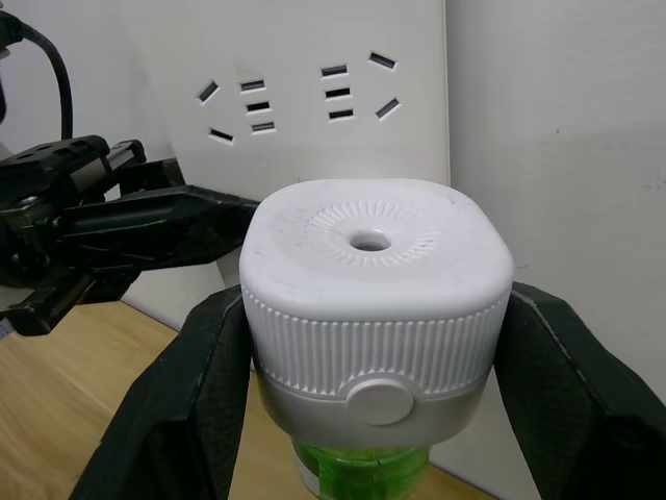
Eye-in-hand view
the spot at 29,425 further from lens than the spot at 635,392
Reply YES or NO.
YES

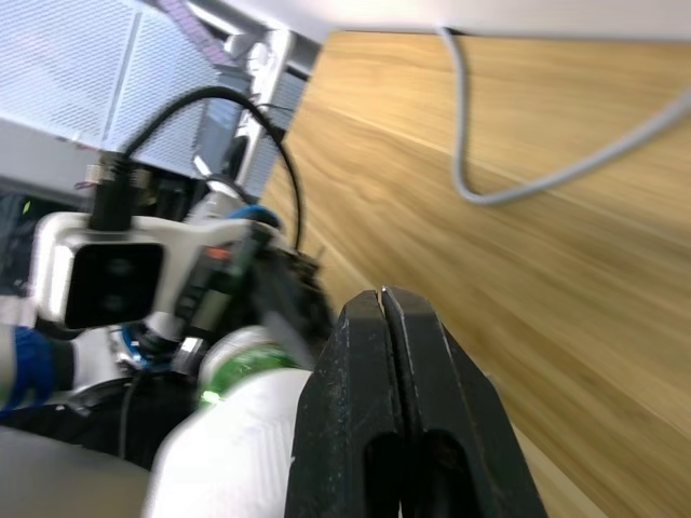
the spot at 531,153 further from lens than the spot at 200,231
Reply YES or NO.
YES

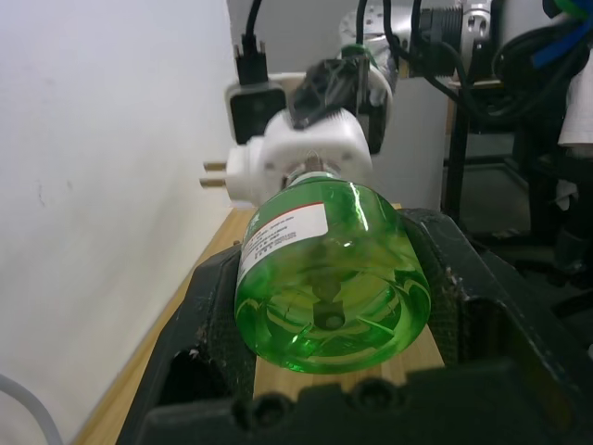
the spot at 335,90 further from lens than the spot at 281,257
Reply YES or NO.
YES

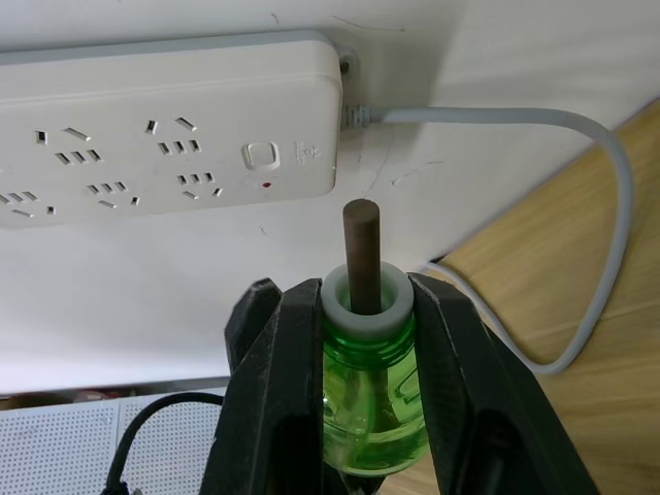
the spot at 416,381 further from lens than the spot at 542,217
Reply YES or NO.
NO

